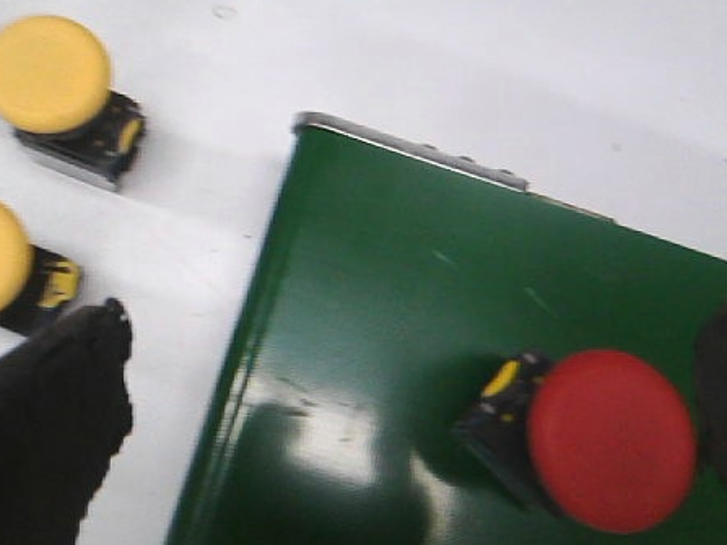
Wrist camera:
Input: So is the red button located at 607,440 left of the fingers, or right of them?
Output: Right
Input: how far r the fingers from the green belt located at 389,360
Output: ~132 millimetres
Input: The red button located at 607,440 — how far ahead of the fingertips along the approach axis?
Output: ~43 millimetres
Input: Say whether I should move up or down, in my camera's view, to point at the red button located at 607,440.
Output: Down
